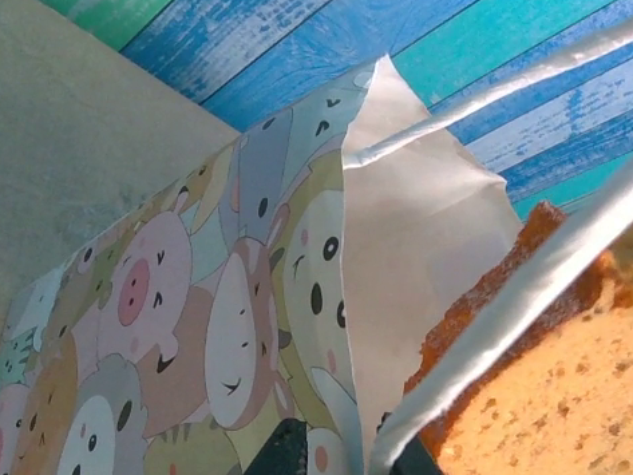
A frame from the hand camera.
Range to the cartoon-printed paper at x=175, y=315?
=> Approximately 17.7 cm
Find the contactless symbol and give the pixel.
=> Not in frame
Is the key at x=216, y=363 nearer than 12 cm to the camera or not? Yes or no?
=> No key in this image
